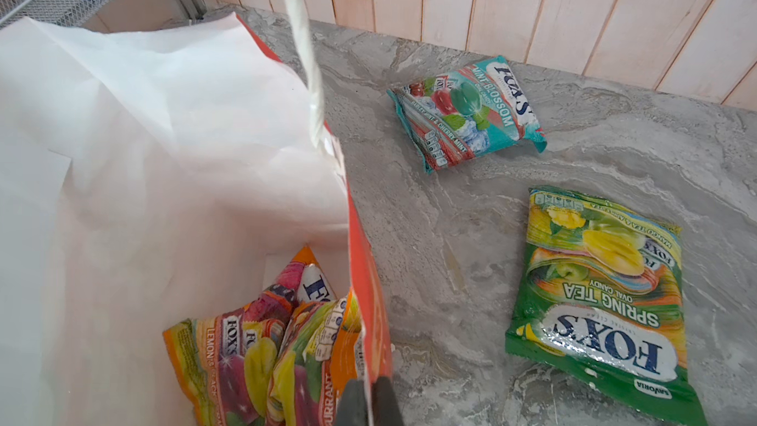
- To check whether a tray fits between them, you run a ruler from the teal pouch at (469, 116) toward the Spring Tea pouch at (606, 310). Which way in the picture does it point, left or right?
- right
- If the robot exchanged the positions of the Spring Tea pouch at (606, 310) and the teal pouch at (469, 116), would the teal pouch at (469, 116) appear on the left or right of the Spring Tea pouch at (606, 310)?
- right
